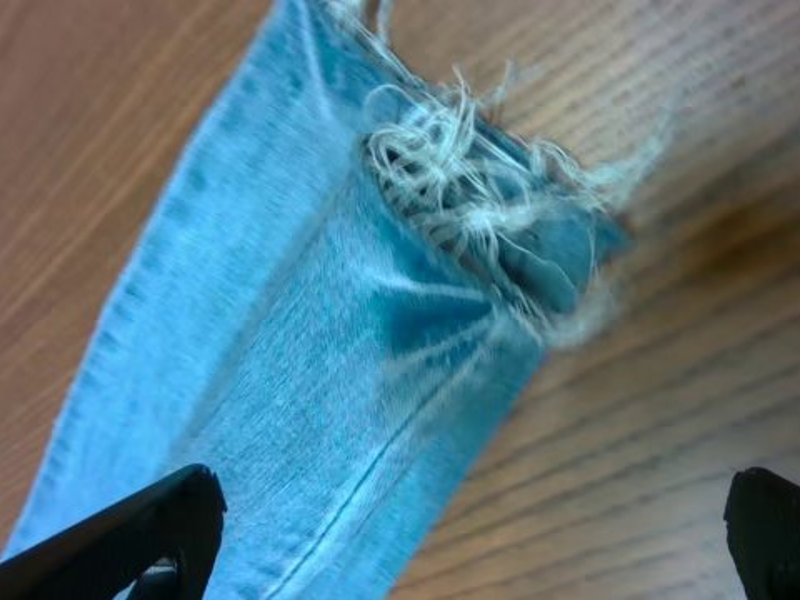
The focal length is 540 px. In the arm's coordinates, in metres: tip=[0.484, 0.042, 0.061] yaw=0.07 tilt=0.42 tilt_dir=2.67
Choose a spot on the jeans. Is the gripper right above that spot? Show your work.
Jeans: pixel (317, 350)
Spot straight below the gripper: (556, 372)
Offset right in the picture ≈ -0.082 m
Offset up in the picture ≈ -0.003 m
Picture right, in the arm's axes = (cos(yaw), sin(yaw)) = (cos(0.07), sin(0.07)) = (0.998, 0.070)
Picture up, in the arm's axes = (-sin(yaw), cos(yaw)) = (-0.070, 0.998)
Move = offset right · picture right + offset up · picture up = -0.082 · (0.998, 0.070) + (-0.003) · (-0.070, 0.998) = (-0.082, -0.009) m
Goal = tip + move = (0.484, 0.042) + (-0.082, -0.009) = (0.402, 0.033) m
Distance to move = √((-0.082)² + (-0.009)²) = 0.082 m
Lined up (within 0.02 m)? 0.082 ≥ 0.02, so no
